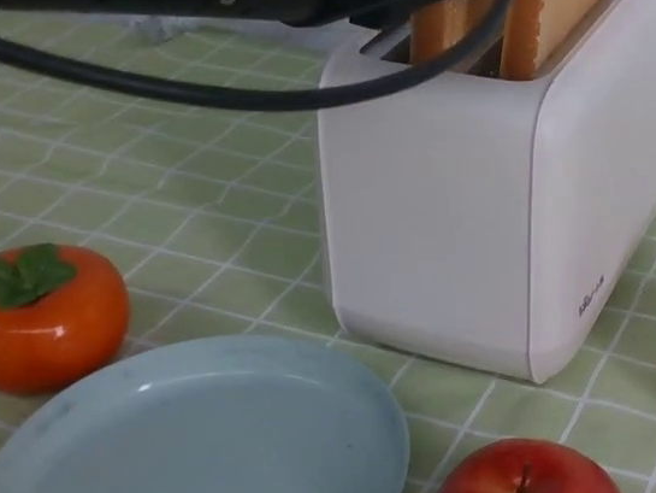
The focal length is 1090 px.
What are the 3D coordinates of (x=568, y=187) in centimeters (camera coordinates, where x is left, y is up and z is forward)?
(-10.3, 2.6, 46.2)

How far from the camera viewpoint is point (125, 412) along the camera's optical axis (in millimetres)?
564

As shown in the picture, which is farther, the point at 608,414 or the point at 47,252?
the point at 47,252

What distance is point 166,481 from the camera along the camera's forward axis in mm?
523

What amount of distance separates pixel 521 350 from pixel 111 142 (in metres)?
0.428

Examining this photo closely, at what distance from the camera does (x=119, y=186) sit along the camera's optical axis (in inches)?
30.51

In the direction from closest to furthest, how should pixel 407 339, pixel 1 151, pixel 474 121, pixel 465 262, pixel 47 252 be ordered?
pixel 474 121, pixel 465 262, pixel 407 339, pixel 47 252, pixel 1 151

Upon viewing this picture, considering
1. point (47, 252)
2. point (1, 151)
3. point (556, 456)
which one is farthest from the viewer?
point (1, 151)

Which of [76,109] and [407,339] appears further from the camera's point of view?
[76,109]

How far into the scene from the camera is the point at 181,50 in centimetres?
97.1

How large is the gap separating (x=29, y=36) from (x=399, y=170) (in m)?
0.644

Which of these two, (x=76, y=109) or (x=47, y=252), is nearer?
(x=47, y=252)

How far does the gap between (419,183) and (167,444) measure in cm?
17.9

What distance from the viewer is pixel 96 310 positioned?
576mm

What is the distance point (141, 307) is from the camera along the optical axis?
649mm

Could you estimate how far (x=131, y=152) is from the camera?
2.676 feet

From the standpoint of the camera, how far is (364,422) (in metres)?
0.532

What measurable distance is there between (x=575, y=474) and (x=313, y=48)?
0.617 metres

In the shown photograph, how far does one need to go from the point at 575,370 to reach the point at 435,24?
190mm

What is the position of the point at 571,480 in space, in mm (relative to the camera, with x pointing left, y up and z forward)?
(-88, -86, 392)

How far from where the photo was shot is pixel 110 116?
87.2 cm

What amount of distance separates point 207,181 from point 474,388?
293 mm

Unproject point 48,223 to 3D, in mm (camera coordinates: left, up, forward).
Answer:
(176, 14, 744)
